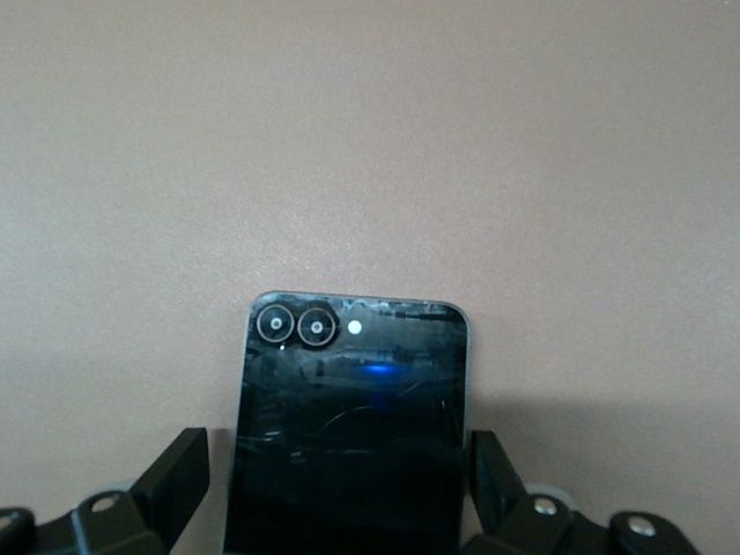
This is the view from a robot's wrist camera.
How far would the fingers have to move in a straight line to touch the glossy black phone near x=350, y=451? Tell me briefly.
Something like 2.2 cm.
